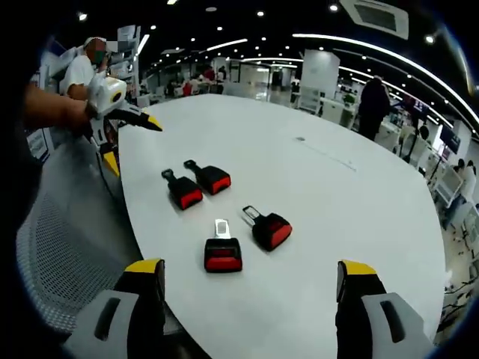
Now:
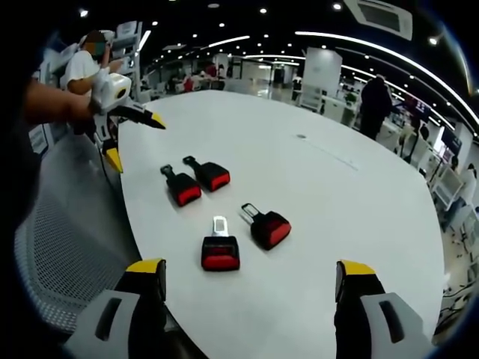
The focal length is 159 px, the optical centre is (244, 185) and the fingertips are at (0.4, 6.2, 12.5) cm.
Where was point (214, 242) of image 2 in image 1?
[216, 244]
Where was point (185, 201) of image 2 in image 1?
[186, 204]
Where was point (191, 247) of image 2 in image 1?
[194, 249]
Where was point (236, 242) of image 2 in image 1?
[238, 244]
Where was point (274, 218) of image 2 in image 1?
[275, 219]
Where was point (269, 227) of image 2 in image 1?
[271, 229]
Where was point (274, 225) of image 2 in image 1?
[275, 227]
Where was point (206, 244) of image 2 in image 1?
[209, 247]
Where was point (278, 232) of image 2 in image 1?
[279, 233]
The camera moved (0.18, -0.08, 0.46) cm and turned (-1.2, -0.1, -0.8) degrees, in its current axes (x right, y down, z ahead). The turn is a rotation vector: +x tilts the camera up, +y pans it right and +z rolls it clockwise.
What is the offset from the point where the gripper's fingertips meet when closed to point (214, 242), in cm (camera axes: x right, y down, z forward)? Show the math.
Same point in image 1: (216, 244)
Lens distortion: small
Without the rotation = (216, 244) rotated by (1.2, 0.1, 0.8) degrees = (216, 240)
Parallax in x = 216 - 214 = 2 px, too small to triangulate
Estimated depth ≈ 20.4 cm
Right of the camera ≈ -4.1 cm
Down from the camera ≈ 7.7 cm
Offset = (right, down, depth) - fingertips = (-4.1, 7.7, 20.4) - (0.4, 6.2, 12.5) = (-4.5, 1.5, 7.9) cm
Would closing now pinch that exact spot? no
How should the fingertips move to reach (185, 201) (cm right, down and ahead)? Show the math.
Same point in image 1: (186, 204)
Lens distortion: small
Without the rotation = (186, 204) rotated by (1.2, 0.1, 0.8) degrees = (186, 200)
Parallax in x = 186 - 185 = 1 px, too small to triangulate
Estimated depth ≈ 27.5 cm
Right of the camera ≈ -10.8 cm
Down from the camera ≈ 2.9 cm
Offset = (right, down, depth) - fingertips = (-10.8, 2.9, 27.5) - (0.4, 6.2, 12.5) = (-11.2, -3.3, 15.0) cm
Would closing now pinch that exact spot? no
